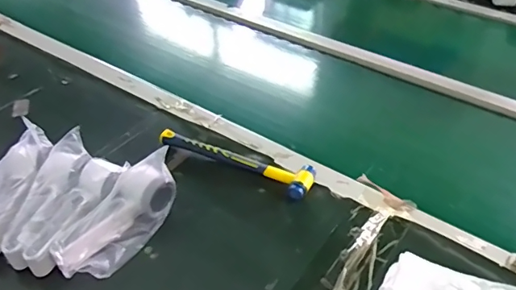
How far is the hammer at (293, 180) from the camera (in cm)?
71.5
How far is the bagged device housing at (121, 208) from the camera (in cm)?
60.5
